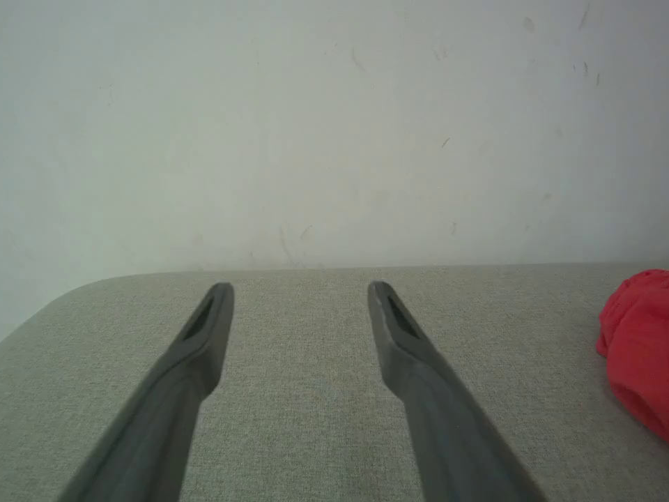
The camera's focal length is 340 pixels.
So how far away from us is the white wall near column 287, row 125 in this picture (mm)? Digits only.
451
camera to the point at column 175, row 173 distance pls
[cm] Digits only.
48.8
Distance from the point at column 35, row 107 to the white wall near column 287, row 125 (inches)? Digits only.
14.0
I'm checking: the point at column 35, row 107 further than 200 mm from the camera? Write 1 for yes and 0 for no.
1
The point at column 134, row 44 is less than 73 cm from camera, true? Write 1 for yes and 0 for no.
1
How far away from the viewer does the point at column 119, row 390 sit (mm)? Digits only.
262
